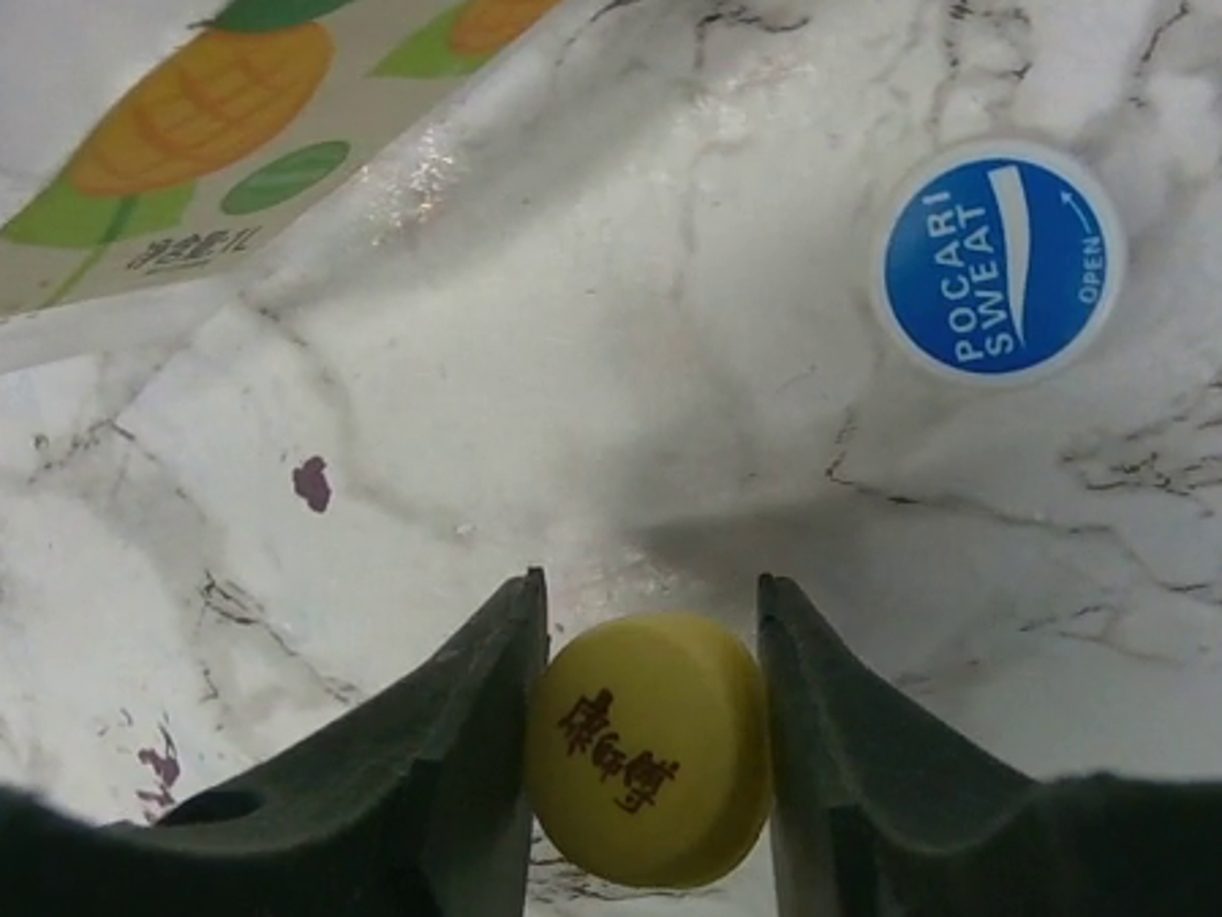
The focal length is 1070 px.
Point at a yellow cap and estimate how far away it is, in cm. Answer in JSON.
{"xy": [649, 774], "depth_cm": 11.5}
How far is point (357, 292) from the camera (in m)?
0.166
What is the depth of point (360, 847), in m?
0.071
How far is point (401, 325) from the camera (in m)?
0.166
